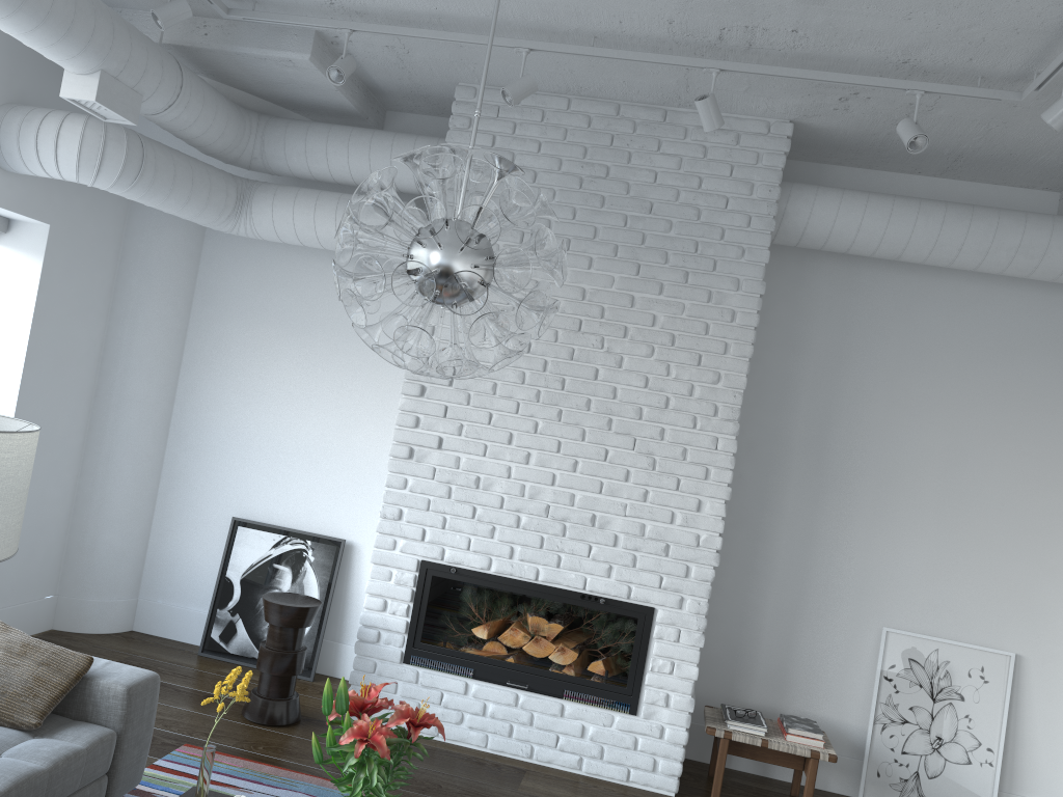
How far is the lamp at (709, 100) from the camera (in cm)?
372.7
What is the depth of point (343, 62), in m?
3.939
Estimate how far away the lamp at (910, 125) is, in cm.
359.3
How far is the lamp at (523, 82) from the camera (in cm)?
385.7
